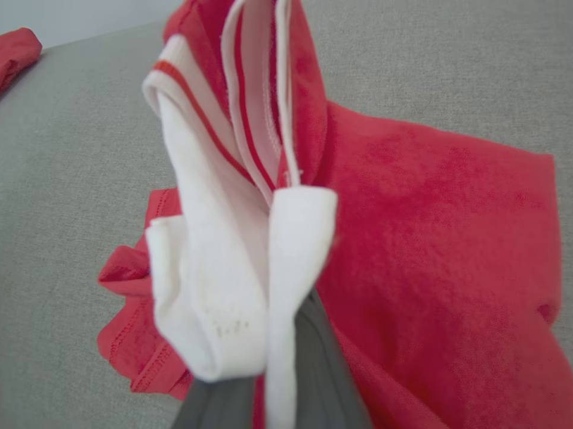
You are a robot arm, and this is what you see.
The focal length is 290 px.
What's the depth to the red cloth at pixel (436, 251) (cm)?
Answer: 14.8 cm
